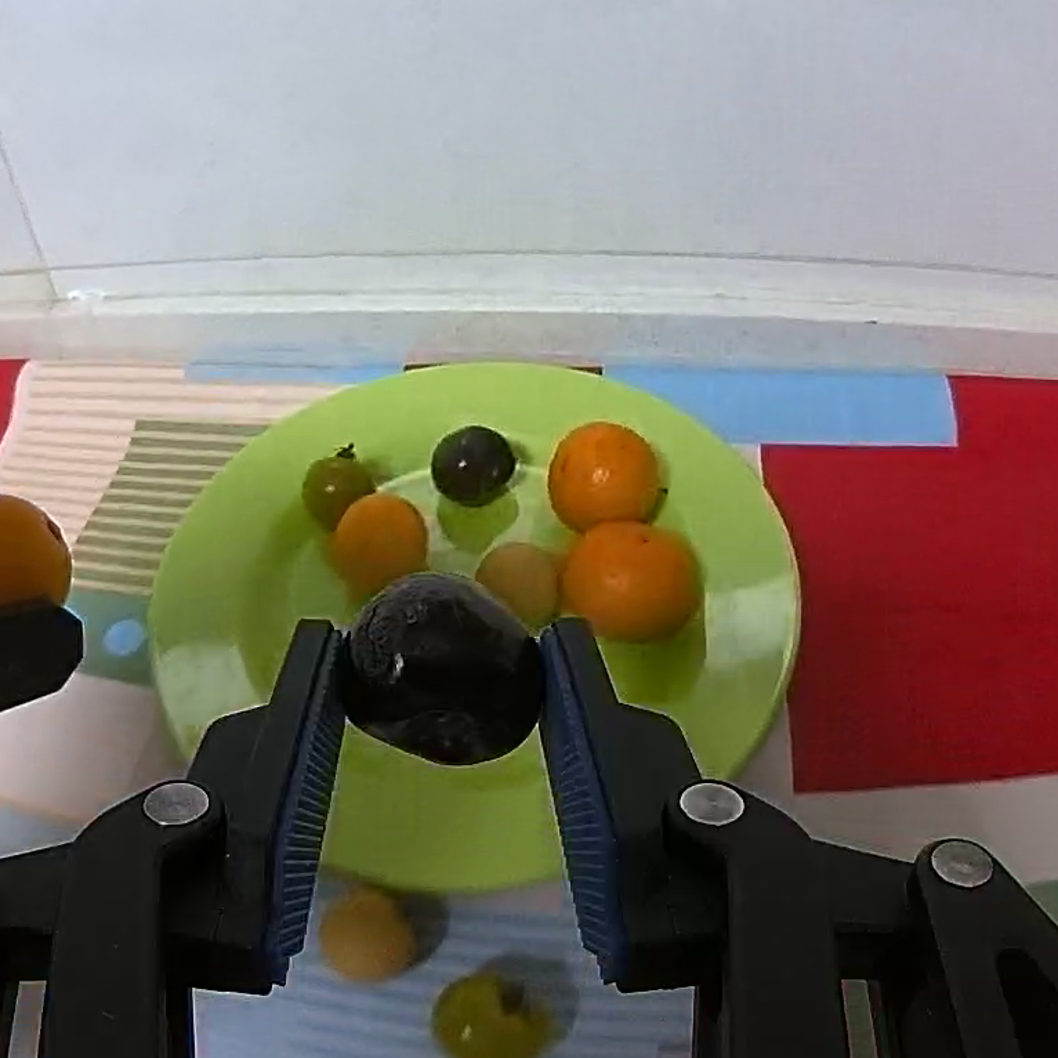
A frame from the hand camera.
Suppose a half-photo thumbnail must include the part of the green plate at pixel (746,641). Which half, left or right, should it show? Return JSON. Answer: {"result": "right"}
If a flash went off at the camera, which object would its light reach first, the green fruit at pixel (492,1024) or the dark avocado at pixel (446,667)? Return JSON. Answer: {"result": "the dark avocado"}
Under the rule 'ignore the green fruit at pixel (492,1024) unless it is the nearer of it and the dark avocado at pixel (446,667) to the lens', is the green fruit at pixel (492,1024) ignored? Return JSON. Answer: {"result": "yes"}
